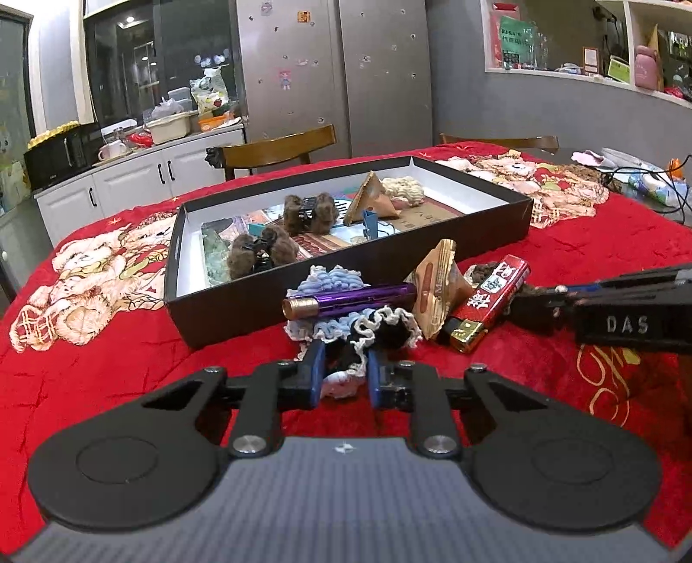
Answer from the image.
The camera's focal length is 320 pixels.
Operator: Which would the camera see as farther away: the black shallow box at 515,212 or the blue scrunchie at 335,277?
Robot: black shallow box
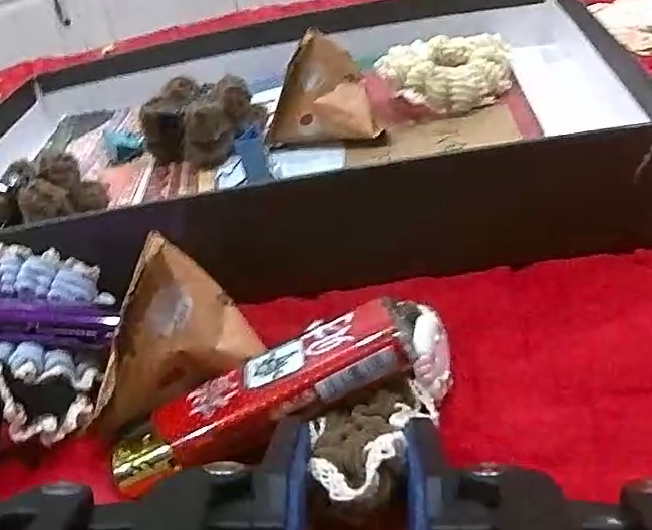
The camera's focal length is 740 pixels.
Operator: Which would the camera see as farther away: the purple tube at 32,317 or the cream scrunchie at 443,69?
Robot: cream scrunchie
